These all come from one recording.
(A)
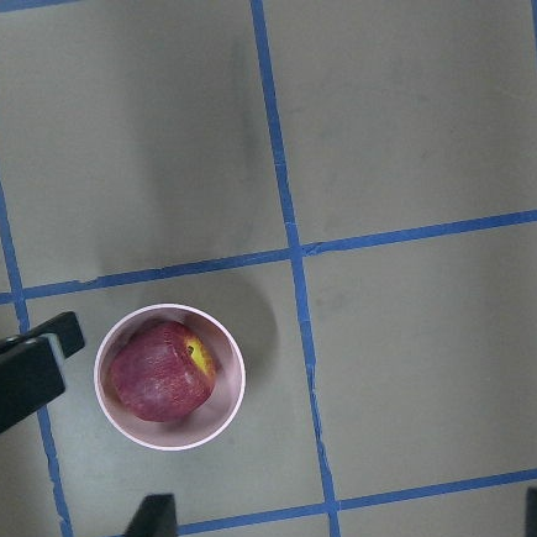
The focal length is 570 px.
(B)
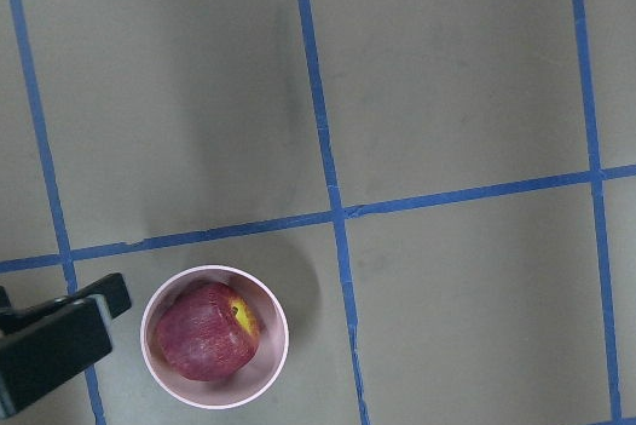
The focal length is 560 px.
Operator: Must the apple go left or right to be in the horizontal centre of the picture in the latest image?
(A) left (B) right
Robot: (B) right
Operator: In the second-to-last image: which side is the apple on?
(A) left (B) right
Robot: (A) left
